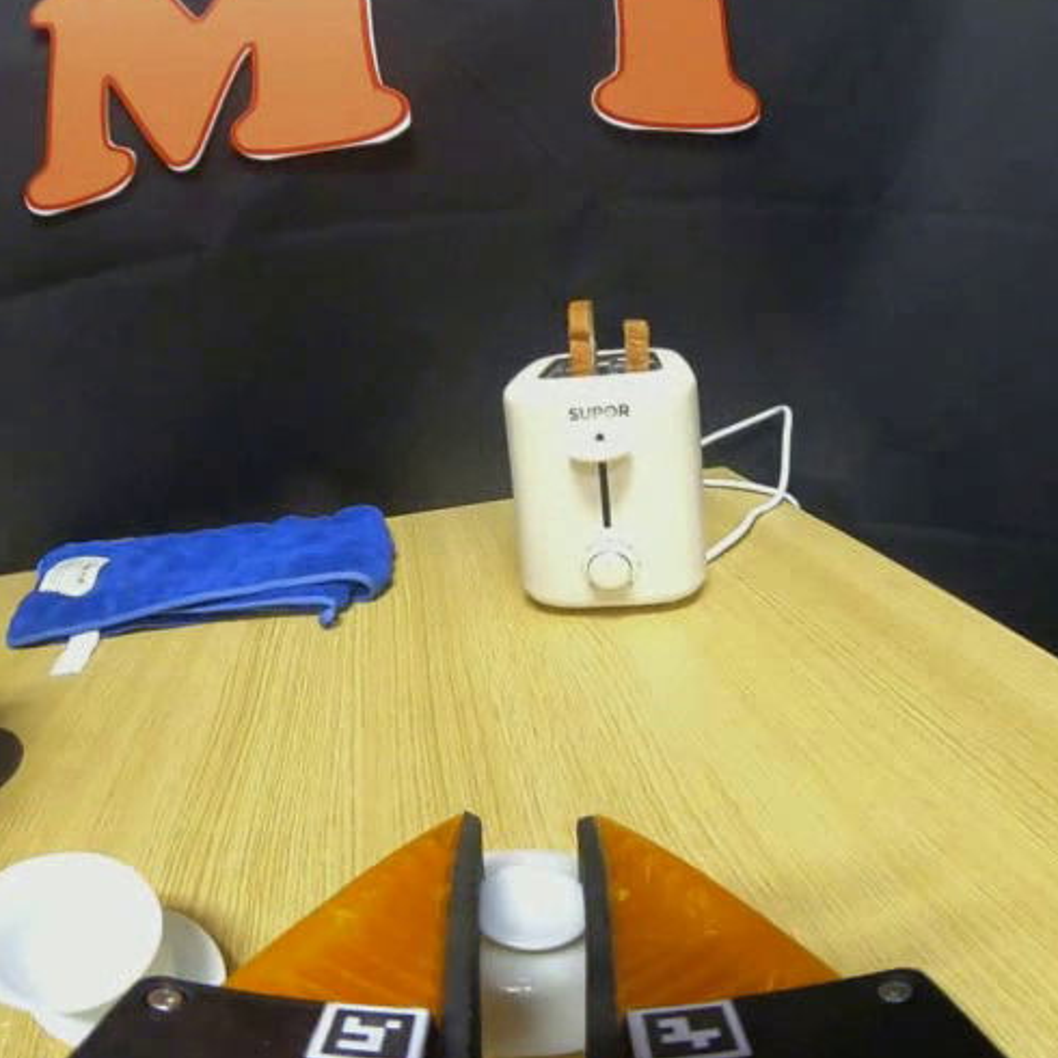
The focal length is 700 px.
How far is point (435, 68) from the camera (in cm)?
51.1
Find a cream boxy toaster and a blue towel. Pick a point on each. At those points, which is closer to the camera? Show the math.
Cream boxy toaster: at (605, 456), depth: about 42.2 cm
Blue towel: at (299, 564), depth: about 55.8 cm
Depths: 42.2 < 55.8
Answer: cream boxy toaster
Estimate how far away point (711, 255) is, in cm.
61.6
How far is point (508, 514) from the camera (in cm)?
69.5
